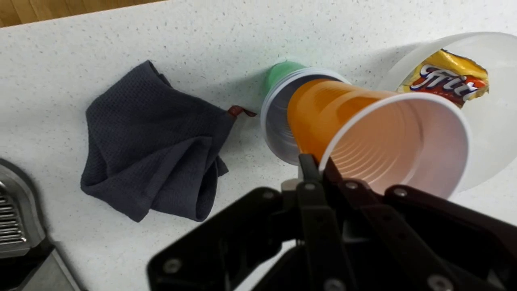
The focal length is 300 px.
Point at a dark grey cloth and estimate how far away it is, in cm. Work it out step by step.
Position in the image: (158, 130)
Endpoints: (87, 110), (216, 183)
Size in pixels = sqrt((216 - 87)^2 + (183 - 110)^2) = 148 px
True size: about 17.9 cm
Depth = focal length * true size / size in pixels = 300 * 17.9 / 148 = 36.3 cm
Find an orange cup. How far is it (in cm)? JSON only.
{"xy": [392, 136], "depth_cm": 21.1}
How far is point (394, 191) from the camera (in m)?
0.121
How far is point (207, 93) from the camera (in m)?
0.376
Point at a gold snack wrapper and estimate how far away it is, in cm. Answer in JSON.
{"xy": [447, 76], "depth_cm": 33.5}
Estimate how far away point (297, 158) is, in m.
0.285
